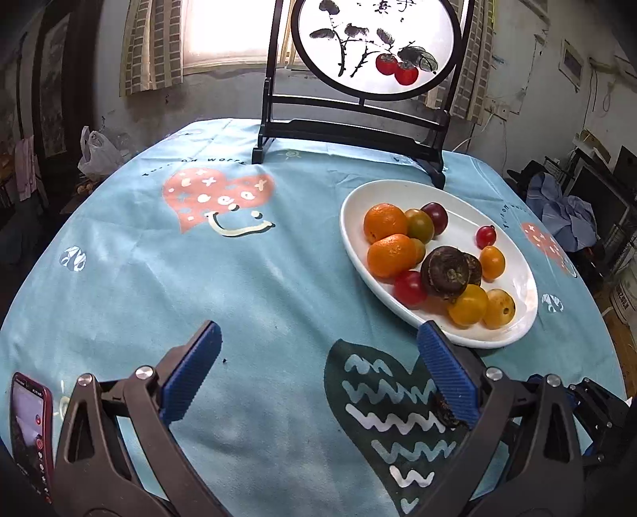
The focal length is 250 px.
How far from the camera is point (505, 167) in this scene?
100.8cm

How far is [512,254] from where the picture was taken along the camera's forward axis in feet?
0.839

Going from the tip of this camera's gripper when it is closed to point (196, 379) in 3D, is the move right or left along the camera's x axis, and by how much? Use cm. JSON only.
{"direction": "left", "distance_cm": 4.9}

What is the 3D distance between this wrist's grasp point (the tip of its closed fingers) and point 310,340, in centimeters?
5.4

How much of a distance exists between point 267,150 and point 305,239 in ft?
0.849

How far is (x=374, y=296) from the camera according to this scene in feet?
0.694

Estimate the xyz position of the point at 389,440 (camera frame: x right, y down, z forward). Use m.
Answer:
(0.048, 0.128, 0.125)

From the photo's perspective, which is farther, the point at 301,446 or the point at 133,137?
the point at 133,137

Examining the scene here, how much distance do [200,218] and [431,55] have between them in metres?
0.452

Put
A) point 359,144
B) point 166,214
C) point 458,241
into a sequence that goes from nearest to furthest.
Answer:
point 166,214, point 458,241, point 359,144

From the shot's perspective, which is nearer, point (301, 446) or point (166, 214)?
point (301, 446)

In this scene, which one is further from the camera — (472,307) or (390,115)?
(390,115)

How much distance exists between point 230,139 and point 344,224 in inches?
14.89

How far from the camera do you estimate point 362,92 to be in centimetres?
37.1

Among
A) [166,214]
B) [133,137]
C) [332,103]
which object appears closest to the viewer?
[166,214]

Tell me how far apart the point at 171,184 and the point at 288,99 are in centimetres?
25.2

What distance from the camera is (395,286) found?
0.197m

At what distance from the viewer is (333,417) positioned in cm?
13.6

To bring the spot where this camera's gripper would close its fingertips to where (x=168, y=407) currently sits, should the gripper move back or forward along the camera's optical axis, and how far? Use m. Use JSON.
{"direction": "back", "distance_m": 0.075}

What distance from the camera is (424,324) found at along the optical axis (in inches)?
4.13

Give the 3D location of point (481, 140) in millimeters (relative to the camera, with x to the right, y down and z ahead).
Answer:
(814, -560, 929)

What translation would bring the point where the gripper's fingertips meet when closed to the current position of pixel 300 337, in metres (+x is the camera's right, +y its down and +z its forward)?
(-0.013, 0.029, 0.044)

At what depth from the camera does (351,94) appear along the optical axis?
376 mm

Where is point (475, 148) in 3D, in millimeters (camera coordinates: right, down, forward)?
(786, -516, 959)

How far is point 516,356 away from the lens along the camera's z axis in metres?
0.171

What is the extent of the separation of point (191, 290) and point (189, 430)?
115 millimetres

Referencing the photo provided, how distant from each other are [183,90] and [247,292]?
1138mm
